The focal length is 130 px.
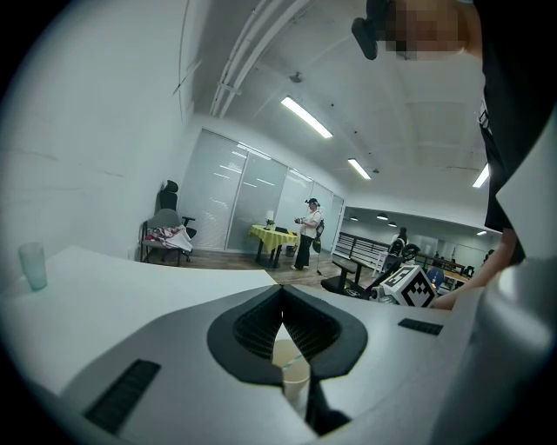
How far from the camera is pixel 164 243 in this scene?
1.157 m

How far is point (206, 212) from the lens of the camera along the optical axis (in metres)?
2.314

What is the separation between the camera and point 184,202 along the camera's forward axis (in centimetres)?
205.5

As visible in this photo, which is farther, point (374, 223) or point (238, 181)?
point (374, 223)

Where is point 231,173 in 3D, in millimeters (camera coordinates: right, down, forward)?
(-934, -970, 2436)

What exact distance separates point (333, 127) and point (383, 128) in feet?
3.874

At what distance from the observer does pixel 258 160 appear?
266.9 cm

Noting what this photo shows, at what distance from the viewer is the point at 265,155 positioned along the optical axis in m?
2.733

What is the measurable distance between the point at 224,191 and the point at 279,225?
154.5 cm

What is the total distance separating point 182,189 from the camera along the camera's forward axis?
78.32 inches

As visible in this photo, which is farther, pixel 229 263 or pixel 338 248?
pixel 338 248

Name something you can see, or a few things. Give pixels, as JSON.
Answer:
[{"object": "cup", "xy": [294, 373]}]

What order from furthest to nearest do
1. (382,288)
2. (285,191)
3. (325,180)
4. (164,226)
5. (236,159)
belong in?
(325,180), (285,191), (236,159), (164,226), (382,288)

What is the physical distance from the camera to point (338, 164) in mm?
4111

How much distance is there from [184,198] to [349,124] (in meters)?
3.902

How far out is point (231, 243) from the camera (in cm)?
267.6

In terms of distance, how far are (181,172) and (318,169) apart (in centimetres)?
350.7

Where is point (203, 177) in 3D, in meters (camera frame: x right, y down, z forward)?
(-1.397, -0.821, 2.159)
